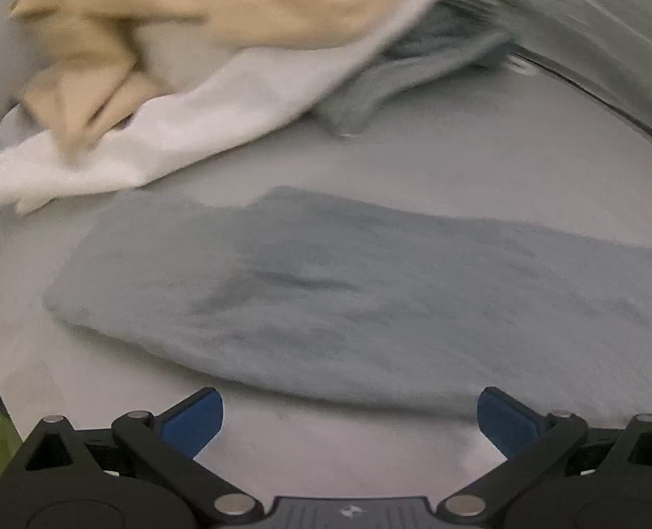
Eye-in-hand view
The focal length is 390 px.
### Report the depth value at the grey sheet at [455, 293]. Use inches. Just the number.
7.6

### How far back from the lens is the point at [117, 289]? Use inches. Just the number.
7.2

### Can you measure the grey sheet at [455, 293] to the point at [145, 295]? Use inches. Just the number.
6.2

